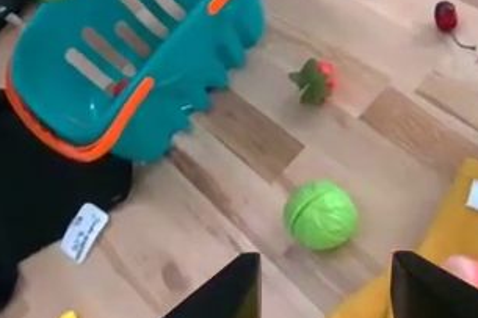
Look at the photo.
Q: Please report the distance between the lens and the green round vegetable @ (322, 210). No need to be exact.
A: 14 in
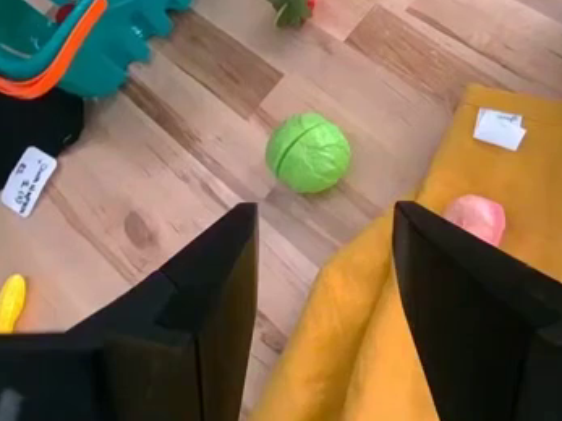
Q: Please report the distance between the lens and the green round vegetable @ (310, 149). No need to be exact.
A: 12 in
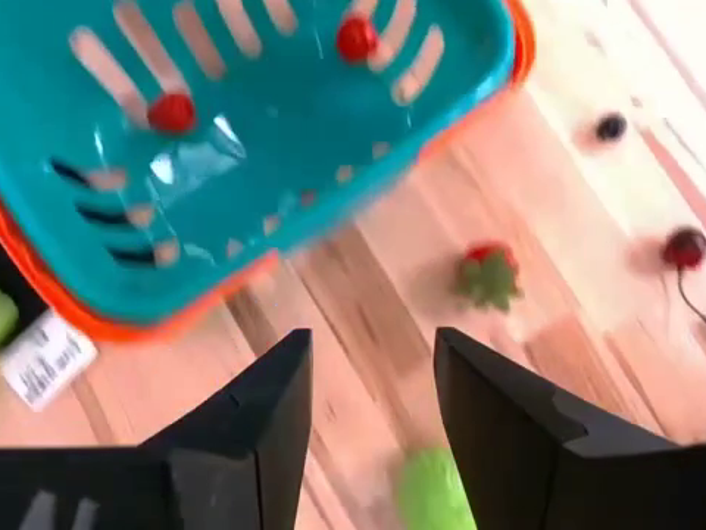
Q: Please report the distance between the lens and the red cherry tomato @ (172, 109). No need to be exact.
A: 11 in
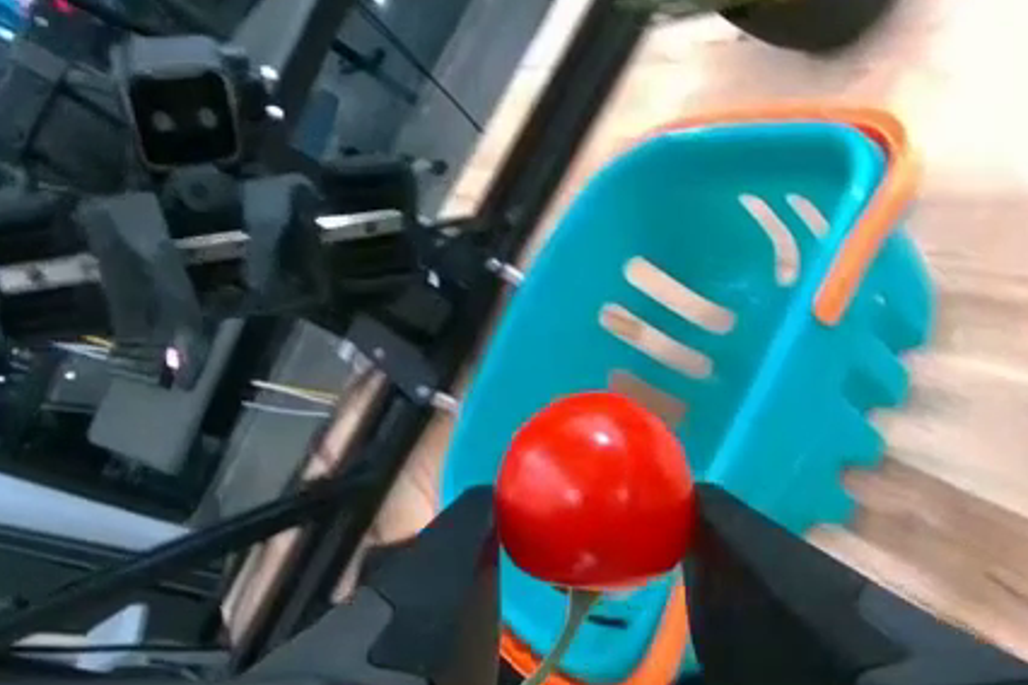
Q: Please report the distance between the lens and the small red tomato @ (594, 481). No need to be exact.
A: 4 in
